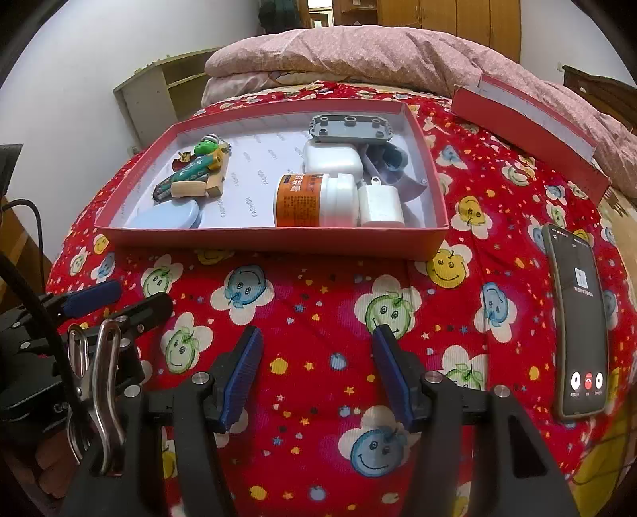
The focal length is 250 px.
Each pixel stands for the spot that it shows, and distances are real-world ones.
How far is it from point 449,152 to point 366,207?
0.135 m

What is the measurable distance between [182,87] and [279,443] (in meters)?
1.625

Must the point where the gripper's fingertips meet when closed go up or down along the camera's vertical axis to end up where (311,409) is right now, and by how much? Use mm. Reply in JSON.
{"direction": "down", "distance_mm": 34}

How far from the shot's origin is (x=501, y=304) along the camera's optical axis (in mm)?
118

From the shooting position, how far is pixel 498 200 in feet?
0.530

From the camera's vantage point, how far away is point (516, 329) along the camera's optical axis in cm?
10.8

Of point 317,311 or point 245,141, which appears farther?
point 245,141

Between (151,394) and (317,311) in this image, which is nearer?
(151,394)

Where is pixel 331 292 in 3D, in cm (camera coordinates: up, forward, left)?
(-1.4, 13.8, -0.7)

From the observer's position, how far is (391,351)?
9.4cm

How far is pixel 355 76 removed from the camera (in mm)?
525

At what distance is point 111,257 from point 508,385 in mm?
322

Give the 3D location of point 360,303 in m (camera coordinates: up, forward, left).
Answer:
(-0.020, 0.134, -0.023)

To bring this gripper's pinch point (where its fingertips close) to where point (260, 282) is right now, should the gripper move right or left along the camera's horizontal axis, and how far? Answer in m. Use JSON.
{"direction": "left", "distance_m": 0.036}

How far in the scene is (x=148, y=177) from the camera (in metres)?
0.216

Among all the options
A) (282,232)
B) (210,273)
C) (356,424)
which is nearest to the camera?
(356,424)

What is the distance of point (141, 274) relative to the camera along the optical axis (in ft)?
0.518

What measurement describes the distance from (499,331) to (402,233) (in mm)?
82

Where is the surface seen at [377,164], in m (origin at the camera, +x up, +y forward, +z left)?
(0.080, 0.174, -0.045)

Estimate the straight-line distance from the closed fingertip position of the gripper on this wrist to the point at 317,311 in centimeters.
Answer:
1.3

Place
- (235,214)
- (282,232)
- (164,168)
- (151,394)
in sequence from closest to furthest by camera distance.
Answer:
(151,394) < (282,232) < (235,214) < (164,168)

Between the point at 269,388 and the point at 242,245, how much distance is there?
8.5cm

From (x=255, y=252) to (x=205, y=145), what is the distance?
0.138 meters

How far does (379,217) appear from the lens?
0.128 metres

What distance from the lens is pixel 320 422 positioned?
10.3cm

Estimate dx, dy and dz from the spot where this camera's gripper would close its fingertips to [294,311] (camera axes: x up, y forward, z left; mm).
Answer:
(12, 5, 15)

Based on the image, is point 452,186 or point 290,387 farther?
point 452,186
